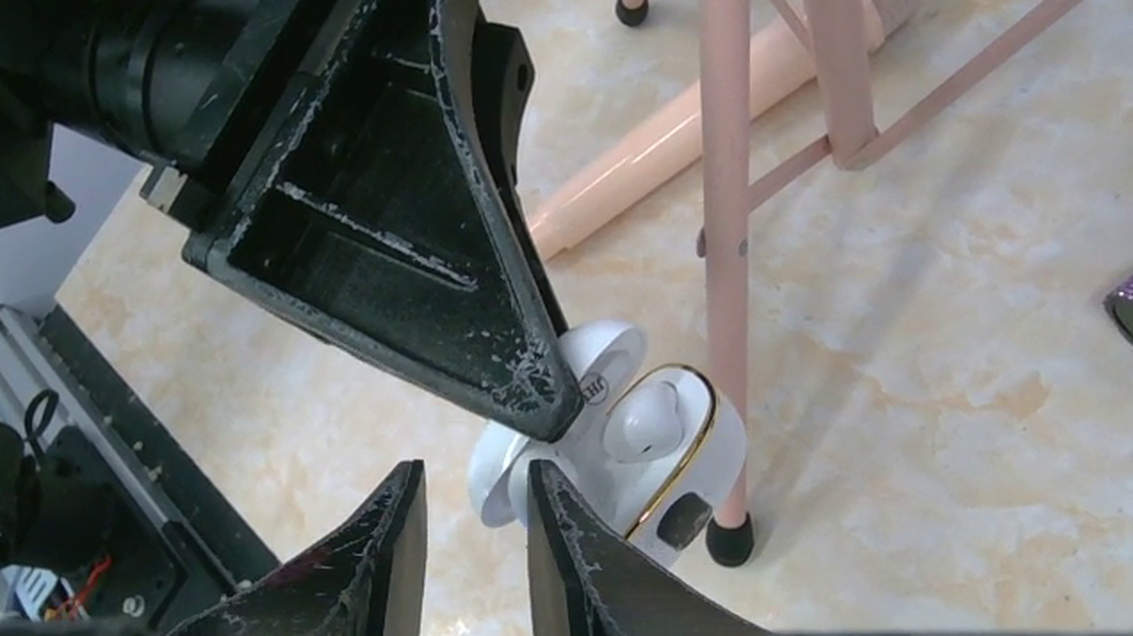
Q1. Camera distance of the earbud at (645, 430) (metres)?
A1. 0.16 m.

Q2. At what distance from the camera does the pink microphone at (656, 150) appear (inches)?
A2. 16 in.

